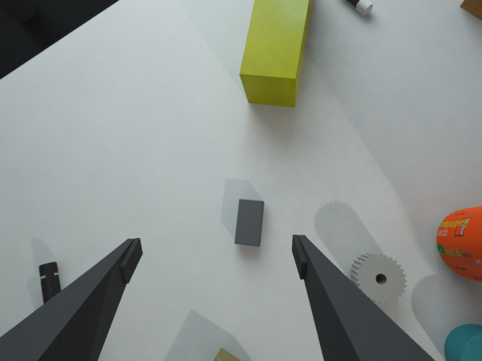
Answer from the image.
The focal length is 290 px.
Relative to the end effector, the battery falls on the left.
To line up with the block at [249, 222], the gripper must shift right.
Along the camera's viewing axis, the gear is 0.20 metres out.
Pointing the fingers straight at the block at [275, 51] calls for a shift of 0.04 metres right and 0.08 metres up.
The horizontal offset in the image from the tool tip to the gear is 0.11 metres right.
